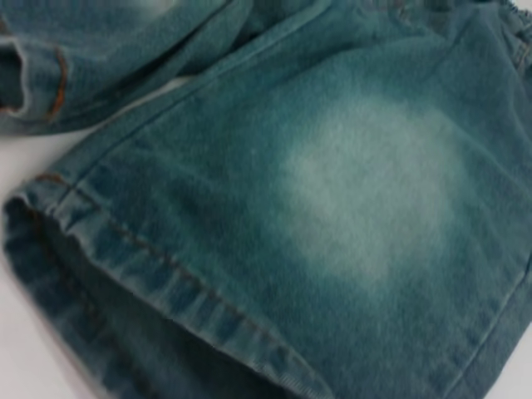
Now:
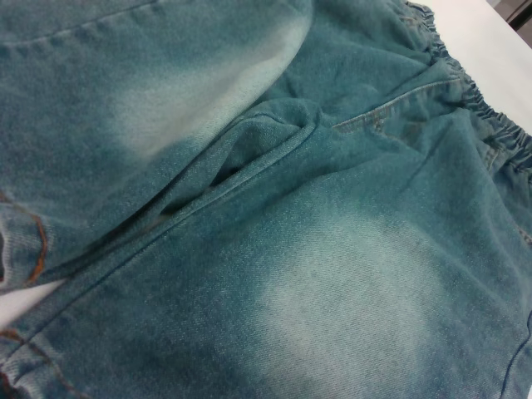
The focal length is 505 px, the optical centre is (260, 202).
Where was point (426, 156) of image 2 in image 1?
[451, 44]
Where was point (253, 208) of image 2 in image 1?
[275, 76]
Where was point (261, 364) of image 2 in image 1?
[285, 227]
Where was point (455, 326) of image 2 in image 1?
[479, 208]
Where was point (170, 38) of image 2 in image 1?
out of view
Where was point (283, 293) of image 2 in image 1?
[308, 162]
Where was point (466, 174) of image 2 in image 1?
[492, 64]
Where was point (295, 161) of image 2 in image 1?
[318, 32]
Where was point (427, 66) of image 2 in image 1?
out of view
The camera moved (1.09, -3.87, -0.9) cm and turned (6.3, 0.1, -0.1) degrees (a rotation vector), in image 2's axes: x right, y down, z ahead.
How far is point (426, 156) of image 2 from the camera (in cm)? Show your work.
Match in image 1: (451, 44)
Lens distortion: small
With the camera's turn undone = (451, 44) rotated by (-6.3, -0.1, 0.1) degrees = (445, 104)
Parallax in y = 104 - 156 = -52 px
Pixels from centre = 104 - 202 = -98 px
Depth = (focal length · move down - pixels from centre · move ahead) / parallax = (505 · (-3.87) - (-98) · (-0.9)) / (-52) = (-1954.35 - 88.2) / (-52) = -2042.55 / (-52) = 39.3 cm
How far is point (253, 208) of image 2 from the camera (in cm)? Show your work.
Match in image 1: (275, 76)
Lens distortion: small
With the camera's turn undone = (275, 76) rotated by (-6.3, -0.1, 0.1) degrees = (274, 134)
Parallax in y = 134 - 208 = -74 px
Pixels from centre = 134 - 202 = -68 px
Depth = (focal length · move down - pixels from centre · move ahead) / parallax = (505 · (-3.87) - (-68) · (-0.9)) / (-74) = (-1954.35 - 61.2) / (-74) = -2015.55 / (-74) = 27.2 cm
